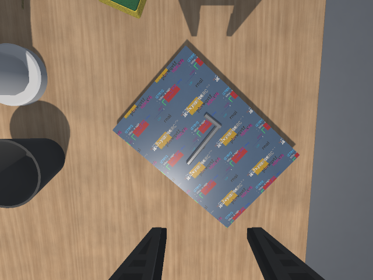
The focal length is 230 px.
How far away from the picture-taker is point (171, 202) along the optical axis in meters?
0.402

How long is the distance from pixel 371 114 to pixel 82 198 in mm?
1408

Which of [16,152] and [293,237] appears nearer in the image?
[16,152]

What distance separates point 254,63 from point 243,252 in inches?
12.91

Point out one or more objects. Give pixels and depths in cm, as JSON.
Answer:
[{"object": "cup", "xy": [25, 169], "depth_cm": 37.2}, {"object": "book", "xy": [185, 127], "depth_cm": 35.5}, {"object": "hex key", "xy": [207, 139], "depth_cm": 35.3}]

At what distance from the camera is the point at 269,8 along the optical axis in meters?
0.355

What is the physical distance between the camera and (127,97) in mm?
372

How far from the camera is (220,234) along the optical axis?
0.415 m

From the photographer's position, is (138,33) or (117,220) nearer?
(138,33)

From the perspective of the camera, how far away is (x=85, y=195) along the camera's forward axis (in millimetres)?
397

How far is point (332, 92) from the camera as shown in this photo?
117.8 cm

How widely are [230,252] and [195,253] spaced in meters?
0.064

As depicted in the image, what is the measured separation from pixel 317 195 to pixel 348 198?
0.177m

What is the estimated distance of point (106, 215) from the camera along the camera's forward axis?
0.404 meters

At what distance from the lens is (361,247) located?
1.325 meters

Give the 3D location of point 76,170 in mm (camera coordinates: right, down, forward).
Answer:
(-184, 51, 389)

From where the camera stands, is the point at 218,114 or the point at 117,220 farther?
the point at 117,220

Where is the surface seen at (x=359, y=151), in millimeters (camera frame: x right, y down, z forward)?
(912, 60, 1232)
